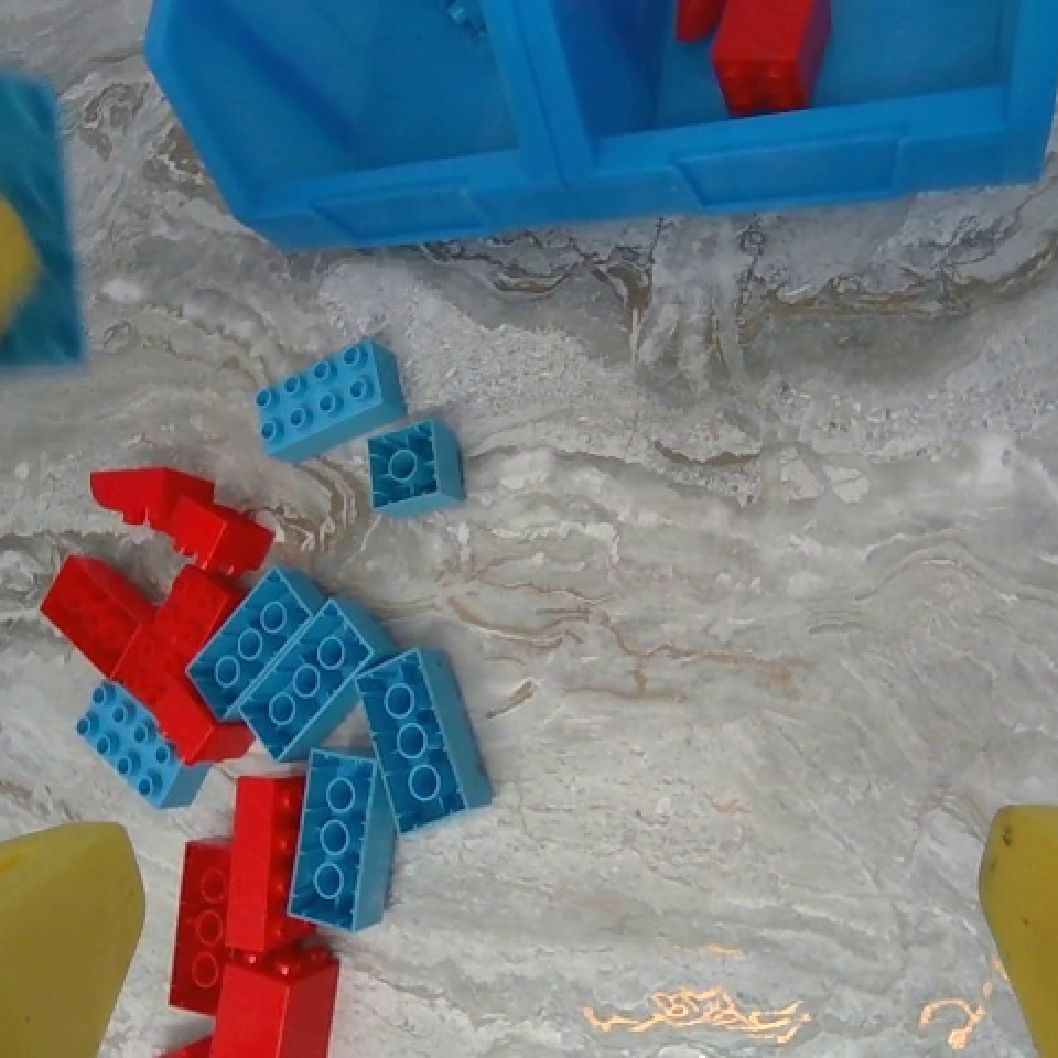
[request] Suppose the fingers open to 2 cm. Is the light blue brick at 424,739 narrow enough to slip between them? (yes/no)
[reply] no
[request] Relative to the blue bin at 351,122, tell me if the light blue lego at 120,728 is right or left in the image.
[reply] left
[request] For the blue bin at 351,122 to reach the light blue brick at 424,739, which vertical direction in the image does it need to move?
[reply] down
